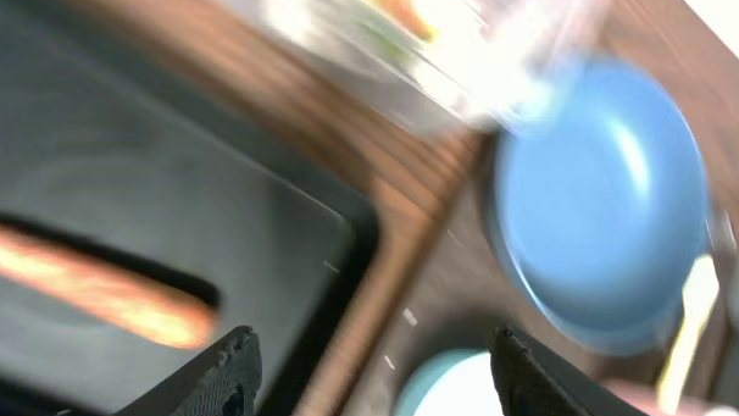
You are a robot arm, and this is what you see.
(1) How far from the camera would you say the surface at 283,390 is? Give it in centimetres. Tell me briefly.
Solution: In camera coordinates, the surface at 283,390 has a depth of 23.7 centimetres.
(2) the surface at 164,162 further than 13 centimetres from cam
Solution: Yes.
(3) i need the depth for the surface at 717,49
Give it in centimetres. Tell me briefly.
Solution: The distance from the camera to the surface at 717,49 is 40.7 centimetres.
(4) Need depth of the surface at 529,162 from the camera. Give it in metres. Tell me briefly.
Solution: From where the picture was taken, the surface at 529,162 is about 0.306 metres away.
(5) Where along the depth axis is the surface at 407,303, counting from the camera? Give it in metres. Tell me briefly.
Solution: The distance from the camera to the surface at 407,303 is 0.269 metres.
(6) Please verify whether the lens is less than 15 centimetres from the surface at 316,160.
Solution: No.
